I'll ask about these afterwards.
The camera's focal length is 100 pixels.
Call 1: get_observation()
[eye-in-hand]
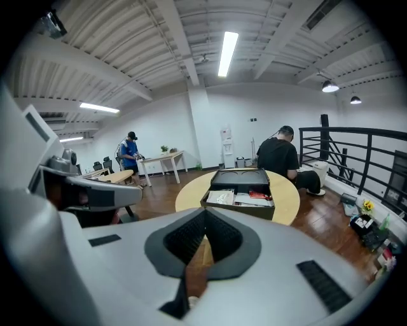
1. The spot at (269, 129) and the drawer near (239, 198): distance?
3.30 m
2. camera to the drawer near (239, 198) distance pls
0.33 m
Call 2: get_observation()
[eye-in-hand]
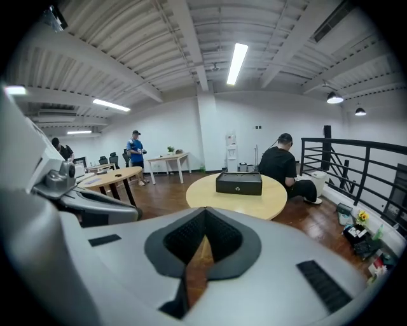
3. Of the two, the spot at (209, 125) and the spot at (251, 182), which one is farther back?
the spot at (209, 125)
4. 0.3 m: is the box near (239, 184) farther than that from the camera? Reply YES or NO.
YES
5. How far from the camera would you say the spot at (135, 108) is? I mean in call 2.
3.19 m
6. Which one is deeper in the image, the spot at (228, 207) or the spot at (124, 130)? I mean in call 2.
the spot at (124, 130)
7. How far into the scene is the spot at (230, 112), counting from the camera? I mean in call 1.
2.73 m
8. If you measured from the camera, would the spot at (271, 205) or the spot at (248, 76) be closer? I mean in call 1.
the spot at (271, 205)
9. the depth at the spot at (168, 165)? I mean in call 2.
3.48 m
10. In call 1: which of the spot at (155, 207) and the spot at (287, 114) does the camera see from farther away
the spot at (287, 114)
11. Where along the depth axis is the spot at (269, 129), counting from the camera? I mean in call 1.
2.68 m
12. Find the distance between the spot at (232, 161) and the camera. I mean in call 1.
2.77 m
